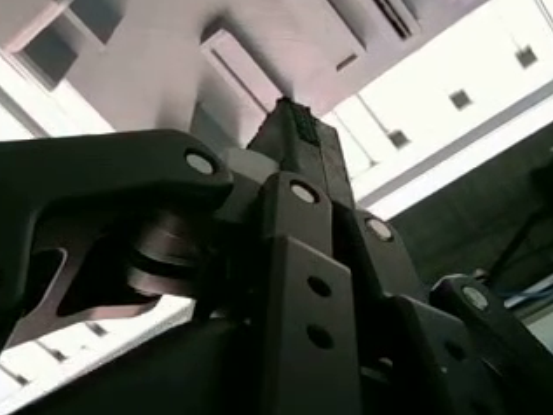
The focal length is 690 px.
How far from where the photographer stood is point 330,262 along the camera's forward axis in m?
0.105

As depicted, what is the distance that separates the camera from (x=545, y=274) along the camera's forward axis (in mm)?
1219

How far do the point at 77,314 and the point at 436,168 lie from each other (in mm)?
318

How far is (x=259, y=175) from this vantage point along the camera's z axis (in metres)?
0.137

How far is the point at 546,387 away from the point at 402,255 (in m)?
0.033

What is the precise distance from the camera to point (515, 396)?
4.22 inches

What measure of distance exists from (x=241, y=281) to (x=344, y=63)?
25.7 centimetres

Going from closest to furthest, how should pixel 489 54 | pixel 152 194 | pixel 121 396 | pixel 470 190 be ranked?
pixel 121 396, pixel 152 194, pixel 489 54, pixel 470 190

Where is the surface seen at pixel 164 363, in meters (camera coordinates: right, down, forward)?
(-0.013, 0.018, 0.081)

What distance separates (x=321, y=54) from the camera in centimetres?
35.6

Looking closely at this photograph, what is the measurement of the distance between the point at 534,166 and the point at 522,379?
1.307 m

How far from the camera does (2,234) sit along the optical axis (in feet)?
0.271

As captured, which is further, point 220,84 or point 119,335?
point 119,335

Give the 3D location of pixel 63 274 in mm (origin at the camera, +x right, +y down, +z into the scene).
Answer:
(-32, 10, 103)

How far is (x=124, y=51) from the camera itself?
14.01 inches

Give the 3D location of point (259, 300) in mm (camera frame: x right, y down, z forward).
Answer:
(-2, 13, 95)

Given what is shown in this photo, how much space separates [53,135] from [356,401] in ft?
1.170

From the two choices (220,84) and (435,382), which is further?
(220,84)

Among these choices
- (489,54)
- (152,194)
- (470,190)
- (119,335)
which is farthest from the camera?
(470,190)

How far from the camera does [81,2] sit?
31.8 cm

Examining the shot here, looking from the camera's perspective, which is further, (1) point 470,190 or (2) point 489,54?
(1) point 470,190

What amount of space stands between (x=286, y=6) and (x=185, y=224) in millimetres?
243

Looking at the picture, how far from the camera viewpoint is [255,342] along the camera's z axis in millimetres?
86
